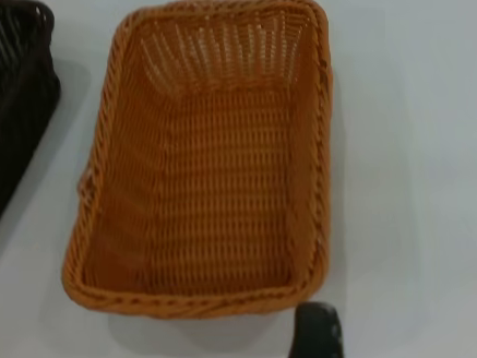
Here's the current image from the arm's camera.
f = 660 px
The brown basket seen at (202, 222) is roughly 19.5 centimeters across.
The brown basket seen at (202, 222) is at a depth of 58.3 centimeters.
